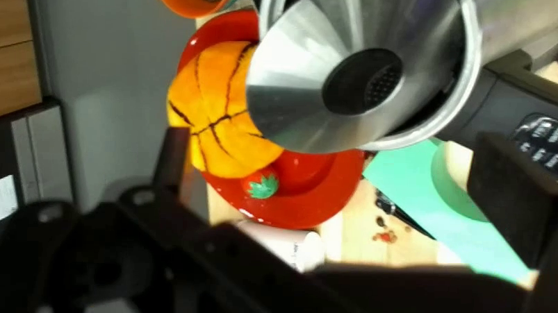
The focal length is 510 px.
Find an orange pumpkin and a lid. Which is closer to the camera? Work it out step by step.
Orange pumpkin: at (233, 150), depth ≈ 50.6 cm
Lid: at (357, 55), depth ≈ 21.1 cm
Comparison: 21.1 < 50.6
Closer to the camera: lid
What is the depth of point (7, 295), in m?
0.08
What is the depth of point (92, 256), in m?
0.11
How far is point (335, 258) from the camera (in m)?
0.59
